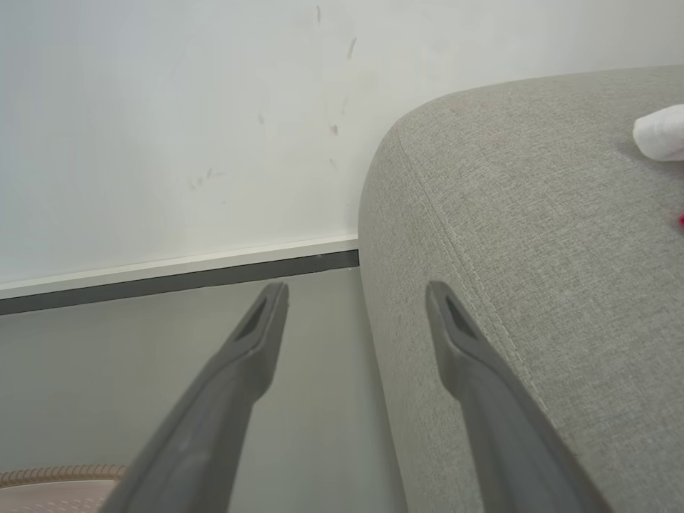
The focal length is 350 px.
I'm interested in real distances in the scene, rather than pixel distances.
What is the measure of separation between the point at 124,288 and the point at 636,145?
713 millimetres

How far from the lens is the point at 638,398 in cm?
9.9

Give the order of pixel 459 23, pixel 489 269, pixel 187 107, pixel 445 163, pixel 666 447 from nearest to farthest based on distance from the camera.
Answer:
1. pixel 666 447
2. pixel 489 269
3. pixel 445 163
4. pixel 459 23
5. pixel 187 107

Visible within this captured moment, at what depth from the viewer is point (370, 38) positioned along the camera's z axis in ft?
1.30

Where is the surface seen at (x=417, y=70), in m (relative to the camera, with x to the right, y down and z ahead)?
(0.090, -0.217, 0.418)

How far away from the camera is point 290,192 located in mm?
518

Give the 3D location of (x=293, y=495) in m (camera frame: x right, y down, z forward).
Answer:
(-0.056, 0.273, 0.380)

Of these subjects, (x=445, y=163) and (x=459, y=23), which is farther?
(x=459, y=23)

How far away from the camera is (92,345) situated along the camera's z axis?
1.917ft

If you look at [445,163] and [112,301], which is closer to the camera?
[445,163]

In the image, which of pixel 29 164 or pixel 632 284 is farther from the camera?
pixel 29 164

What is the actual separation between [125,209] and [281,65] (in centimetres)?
30.7

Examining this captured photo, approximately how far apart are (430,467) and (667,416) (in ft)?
0.35

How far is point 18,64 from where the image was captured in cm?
40.5

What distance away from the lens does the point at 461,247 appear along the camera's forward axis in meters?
0.18

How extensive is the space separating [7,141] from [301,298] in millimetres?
433

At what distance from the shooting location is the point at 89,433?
0.47 m

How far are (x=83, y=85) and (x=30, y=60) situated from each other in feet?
0.17

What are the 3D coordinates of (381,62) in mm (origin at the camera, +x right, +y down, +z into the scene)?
(46, -222, 412)

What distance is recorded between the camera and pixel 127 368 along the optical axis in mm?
543

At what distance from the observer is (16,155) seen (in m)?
0.47

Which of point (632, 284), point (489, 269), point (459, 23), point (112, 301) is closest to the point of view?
point (632, 284)

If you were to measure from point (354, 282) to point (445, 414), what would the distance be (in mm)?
447
